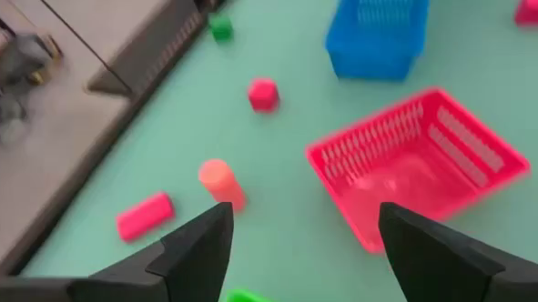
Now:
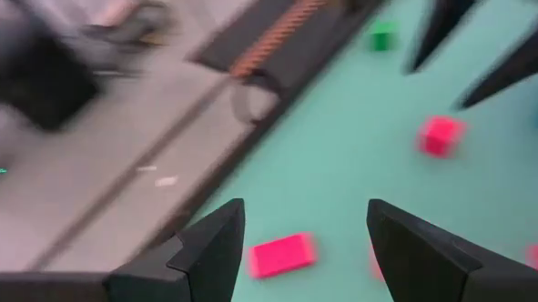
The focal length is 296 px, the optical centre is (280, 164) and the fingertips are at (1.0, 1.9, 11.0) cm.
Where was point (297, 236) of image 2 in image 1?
[157, 199]
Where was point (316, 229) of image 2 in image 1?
[172, 188]
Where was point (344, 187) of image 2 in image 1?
[195, 152]
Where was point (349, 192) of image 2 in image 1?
[197, 154]
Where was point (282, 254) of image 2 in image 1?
[145, 216]
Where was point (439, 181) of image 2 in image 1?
[268, 131]
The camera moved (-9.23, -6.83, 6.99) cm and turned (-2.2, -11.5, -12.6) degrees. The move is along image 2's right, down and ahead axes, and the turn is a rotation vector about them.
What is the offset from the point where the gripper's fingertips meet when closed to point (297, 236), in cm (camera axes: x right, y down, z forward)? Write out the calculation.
Match in image 1: (157, 199)
Lens distortion: small
Corrected for the turn = (157, 199) rotated by (2.2, 11.5, 12.6) degrees = (219, 166)
Disparity in x = 219 - 297 = -78 px
Pixels from centre = 219 - 280 = -61 px
Depth = (focal length · move right - pixels from centre · move ahead) / disparity = (296 · (-9.23) - (-61) · 6.99) / (-78) = (-2732.08 - (-426.39)) / (-78) = -2305.69 / (-78) = 29.6 cm
Right of the camera = (x - centre x) · depth / focal length = (297 - 280) · 29.6 / 296 = 1.7 cm
Down from the camera = (y - centre y) · depth / focal length = (236 - 164) · 29.6 / 296 = 7.2 cm
Offset = (right, down, depth) - fingertips = (1.7, 7.2, 29.6) - (1.0, 1.9, 11.0) = (0.7, 5.3, 18.6) cm
Would the fingertips close on that exact spot? no
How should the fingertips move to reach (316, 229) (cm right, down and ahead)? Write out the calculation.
Match in image 1: (172, 188)
Lens distortion: small
Corrected for the turn = (172, 188) rotated by (2.2, 11.5, 12.6) degrees = (234, 159)
Disparity in x = 234 - 316 = -82 px
Pixels from centre = 234 - 280 = -46 px
Depth = (focal length · move right - pixels from centre · move ahead) / disparity = (296 · (-9.23) - (-46) · 6.99) / (-82) = (-2732.08 - (-321.54)) / (-82) = -2410.54 / (-82) = 29.4 cm
Right of the camera = (x - centre x) · depth / focal length = (316 - 280) · 29.4 / 296 = 3.6 cm
Down from the camera = (y - centre y) · depth / focal length = (229 - 164) · 29.4 / 296 = 6.5 cm
Offset = (right, down, depth) - fingertips = (3.6, 6.5, 29.4) - (1.0, 1.9, 11.0) = (2.6, 4.6, 18.4) cm
Would the fingertips close on that exact spot? no
